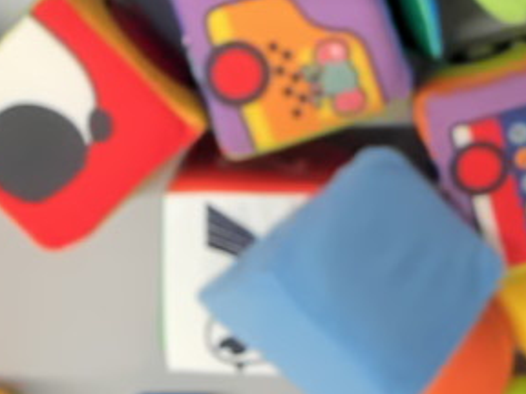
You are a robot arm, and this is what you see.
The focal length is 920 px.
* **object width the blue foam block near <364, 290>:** 3 inches
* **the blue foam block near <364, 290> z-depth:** 13 inches
